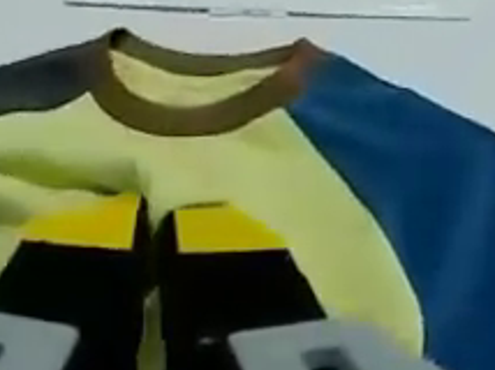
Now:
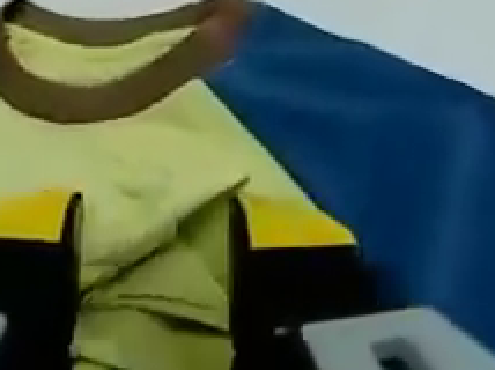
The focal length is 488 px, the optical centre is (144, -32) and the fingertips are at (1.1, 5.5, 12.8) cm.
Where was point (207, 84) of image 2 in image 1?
[288, 114]
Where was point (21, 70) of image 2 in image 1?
[124, 89]
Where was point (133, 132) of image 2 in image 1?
[220, 148]
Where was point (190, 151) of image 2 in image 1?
[270, 167]
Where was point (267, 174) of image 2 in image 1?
[335, 191]
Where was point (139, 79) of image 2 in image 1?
[230, 105]
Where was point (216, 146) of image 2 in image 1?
[291, 165]
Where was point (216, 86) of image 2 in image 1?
[296, 116]
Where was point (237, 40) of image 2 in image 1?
[312, 81]
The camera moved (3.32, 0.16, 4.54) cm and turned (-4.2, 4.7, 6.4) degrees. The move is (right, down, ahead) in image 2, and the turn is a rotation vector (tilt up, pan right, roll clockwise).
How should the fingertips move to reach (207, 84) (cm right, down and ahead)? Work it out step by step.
In image 1: (288, 114)
Lens distortion: too large to triangulate
Depth by eye ~ 18.8 cm
Right of the camera ~ 2.5 cm
Down from the camera ~ 4.6 cm
Offset = (right, down, depth) - fingertips = (2.5, 4.6, 18.8) - (1.1, 5.5, 12.8) = (1.4, -0.9, 6.0) cm
Would closing now pinch that exact spot? no
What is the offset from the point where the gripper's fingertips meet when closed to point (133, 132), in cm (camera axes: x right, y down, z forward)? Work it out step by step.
In image 1: (220, 148)
Lens distortion: too large to triangulate
Depth by eye ~ 18.5 cm
Right of the camera ~ -0.4 cm
Down from the camera ~ 6.5 cm
Offset = (right, down, depth) - fingertips = (-0.4, 6.5, 18.5) - (1.1, 5.5, 12.8) = (-1.5, 1.0, 5.7) cm
Would closing now pinch that exact spot? no
